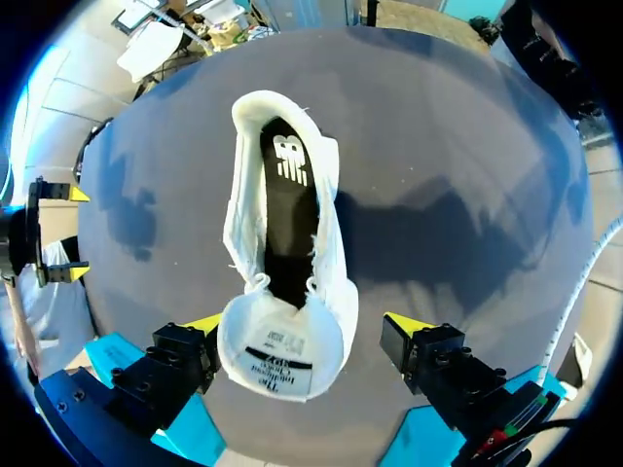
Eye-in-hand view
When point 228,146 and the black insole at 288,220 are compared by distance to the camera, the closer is the black insole at 288,220.
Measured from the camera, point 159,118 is 274 mm away.
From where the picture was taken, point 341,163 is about 223 mm away.
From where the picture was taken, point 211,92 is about 249 mm away.
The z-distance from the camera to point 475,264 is 198 mm.
